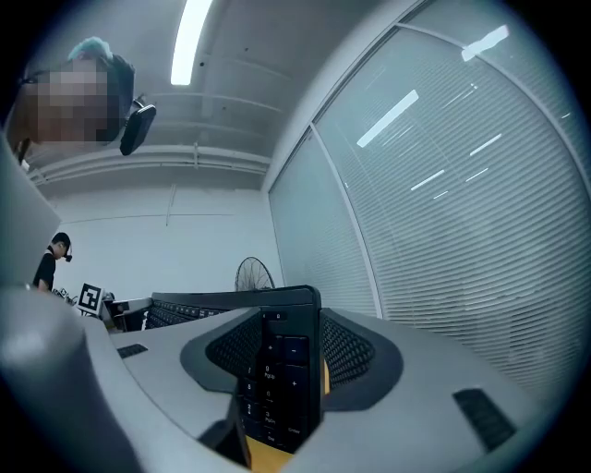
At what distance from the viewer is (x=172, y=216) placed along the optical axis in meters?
1.37

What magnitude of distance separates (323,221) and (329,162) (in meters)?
0.45

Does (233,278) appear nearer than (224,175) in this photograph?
Yes

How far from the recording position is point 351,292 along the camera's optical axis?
0.80 meters

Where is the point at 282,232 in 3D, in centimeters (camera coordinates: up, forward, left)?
(3.9, 162.3, 15.6)

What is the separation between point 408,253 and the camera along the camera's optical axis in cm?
52.4

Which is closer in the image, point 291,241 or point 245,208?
point 291,241

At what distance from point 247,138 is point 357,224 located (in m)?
2.29

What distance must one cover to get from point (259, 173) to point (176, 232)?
1.41 meters

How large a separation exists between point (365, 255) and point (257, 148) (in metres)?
2.37

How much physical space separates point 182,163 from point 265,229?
1433mm

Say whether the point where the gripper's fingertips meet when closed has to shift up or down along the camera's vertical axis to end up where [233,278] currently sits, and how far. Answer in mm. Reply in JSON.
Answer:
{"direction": "down", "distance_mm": 441}

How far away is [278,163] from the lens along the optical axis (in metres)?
1.70

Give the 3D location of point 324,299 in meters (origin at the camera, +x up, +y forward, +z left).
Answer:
(-0.492, 1.003, -0.224)

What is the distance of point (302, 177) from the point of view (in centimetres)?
126.2

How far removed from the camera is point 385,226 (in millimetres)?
625

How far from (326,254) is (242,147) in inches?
89.58

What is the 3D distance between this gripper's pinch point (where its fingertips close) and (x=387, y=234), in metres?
0.69

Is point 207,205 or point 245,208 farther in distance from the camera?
point 245,208

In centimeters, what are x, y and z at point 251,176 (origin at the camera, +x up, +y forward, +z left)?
(97.3, 215.5, 72.4)

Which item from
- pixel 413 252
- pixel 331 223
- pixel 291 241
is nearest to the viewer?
pixel 413 252

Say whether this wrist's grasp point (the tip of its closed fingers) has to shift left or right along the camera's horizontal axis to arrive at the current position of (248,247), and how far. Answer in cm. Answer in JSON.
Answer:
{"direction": "left", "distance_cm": 57.7}

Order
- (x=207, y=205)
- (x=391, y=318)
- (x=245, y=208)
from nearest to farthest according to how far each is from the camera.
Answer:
(x=391, y=318)
(x=207, y=205)
(x=245, y=208)

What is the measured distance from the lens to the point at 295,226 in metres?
1.37

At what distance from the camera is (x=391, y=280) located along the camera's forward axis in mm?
586

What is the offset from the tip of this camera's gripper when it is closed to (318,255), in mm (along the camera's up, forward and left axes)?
(-103, 978, -186)

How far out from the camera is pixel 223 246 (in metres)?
1.57
